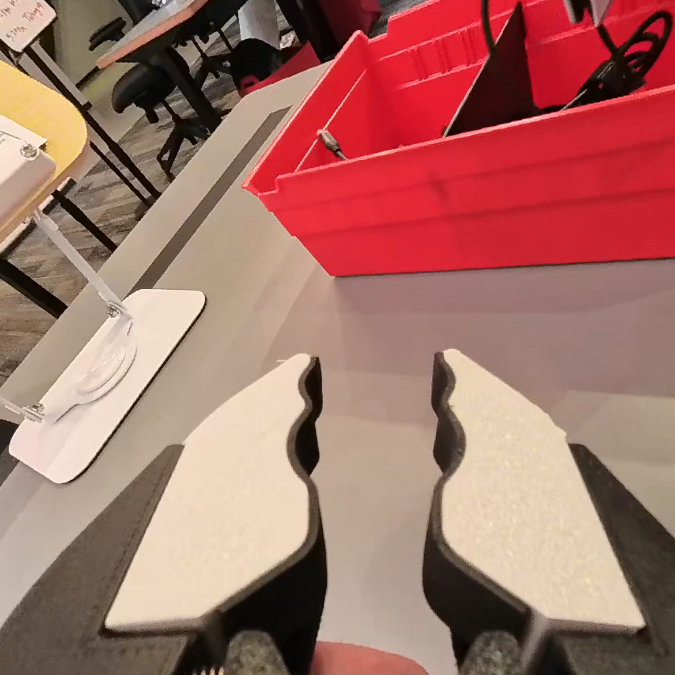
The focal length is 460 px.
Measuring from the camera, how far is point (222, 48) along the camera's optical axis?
17.803 ft

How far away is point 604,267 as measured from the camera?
0.905 feet

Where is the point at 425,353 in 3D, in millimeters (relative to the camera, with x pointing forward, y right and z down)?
(304, 60, 13)

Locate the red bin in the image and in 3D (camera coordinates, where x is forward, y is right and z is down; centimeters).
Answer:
(513, 202), at (26.7, 10.2, -7.4)

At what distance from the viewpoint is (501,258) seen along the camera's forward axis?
0.309m

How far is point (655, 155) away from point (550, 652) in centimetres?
23.2

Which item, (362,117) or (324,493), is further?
(362,117)

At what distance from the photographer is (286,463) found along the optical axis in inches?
3.39

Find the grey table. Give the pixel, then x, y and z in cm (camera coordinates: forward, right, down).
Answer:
(513, 321), at (28.5, 11.2, -0.8)

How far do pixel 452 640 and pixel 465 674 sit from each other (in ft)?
0.550

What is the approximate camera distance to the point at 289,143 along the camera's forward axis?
15.27 inches

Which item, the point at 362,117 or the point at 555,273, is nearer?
the point at 555,273

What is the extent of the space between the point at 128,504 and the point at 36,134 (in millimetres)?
459

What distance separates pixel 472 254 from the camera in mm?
316

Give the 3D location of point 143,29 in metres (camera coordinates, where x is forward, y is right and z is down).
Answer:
(2.459, -0.870, -1.393)

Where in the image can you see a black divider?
(498, 76)

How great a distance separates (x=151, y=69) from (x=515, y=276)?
3.222 meters

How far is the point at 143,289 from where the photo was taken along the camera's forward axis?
23.40 inches

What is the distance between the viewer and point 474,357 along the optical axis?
283 mm
